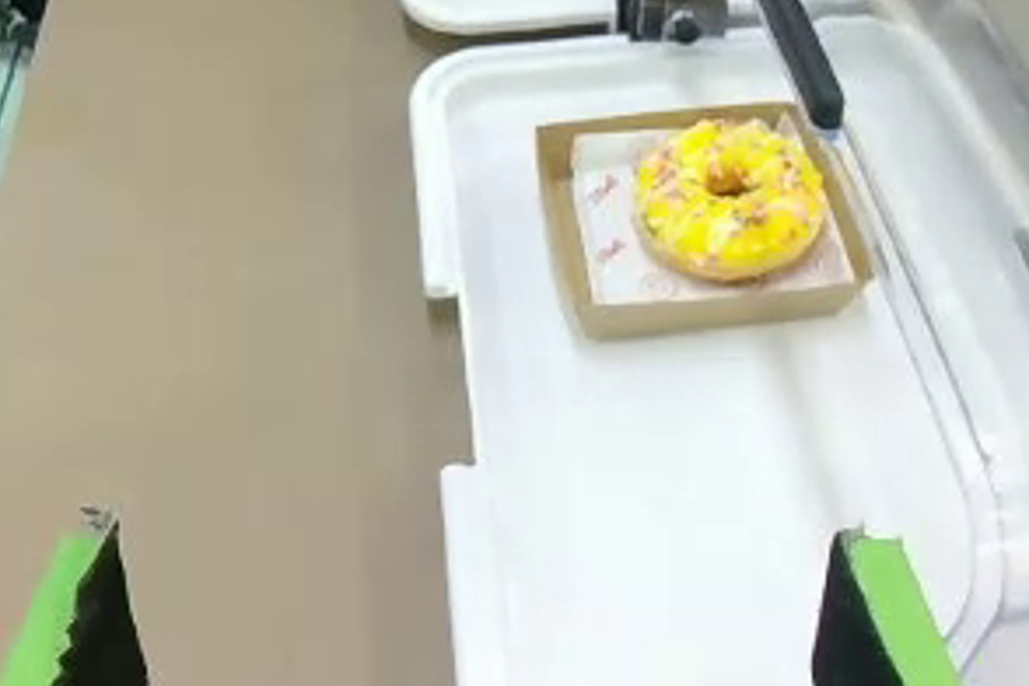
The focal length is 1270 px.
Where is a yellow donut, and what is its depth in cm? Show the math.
Position in the image: (733, 204)
Edge pixels: (638, 201), (824, 201)
Apparent size = 824 - 638 = 186 px
Physical size: about 9.1 cm
Depth = focal length * physical size / apparent size = 1270 * 9.1 / 186 = 62.1 cm
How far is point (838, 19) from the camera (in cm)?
44.8
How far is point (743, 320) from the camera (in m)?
0.580
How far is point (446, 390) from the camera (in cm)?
57.9
